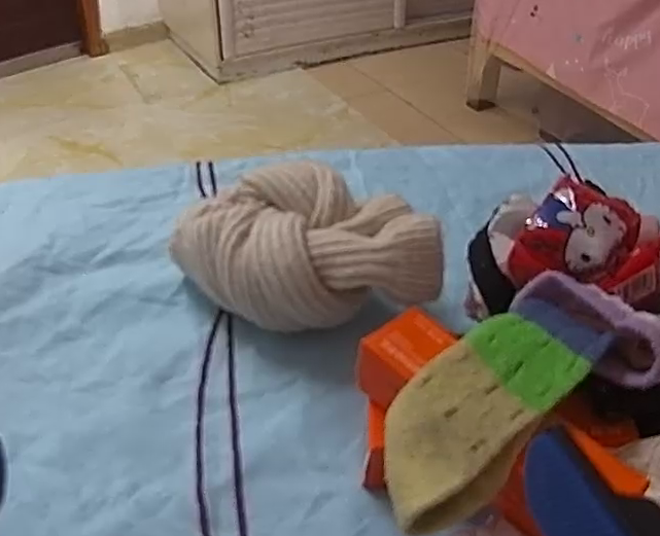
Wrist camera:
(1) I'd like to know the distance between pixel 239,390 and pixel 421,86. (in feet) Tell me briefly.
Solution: I'd say 6.8 feet.
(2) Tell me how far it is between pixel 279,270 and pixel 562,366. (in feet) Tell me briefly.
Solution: Approximately 0.3 feet.
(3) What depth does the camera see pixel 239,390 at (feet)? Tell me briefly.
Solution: The camera is 0.7 feet from pixel 239,390.
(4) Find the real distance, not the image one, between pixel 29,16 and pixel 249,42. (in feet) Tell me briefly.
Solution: Best guess: 3.1 feet.
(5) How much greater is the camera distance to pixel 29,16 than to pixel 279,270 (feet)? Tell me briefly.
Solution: Pixel 29,16 is farther by 6.5 feet.
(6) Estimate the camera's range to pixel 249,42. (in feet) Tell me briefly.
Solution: Somewhere near 7.0 feet.
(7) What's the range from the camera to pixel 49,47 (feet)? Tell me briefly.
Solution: It's roughly 7.6 feet from the lens.
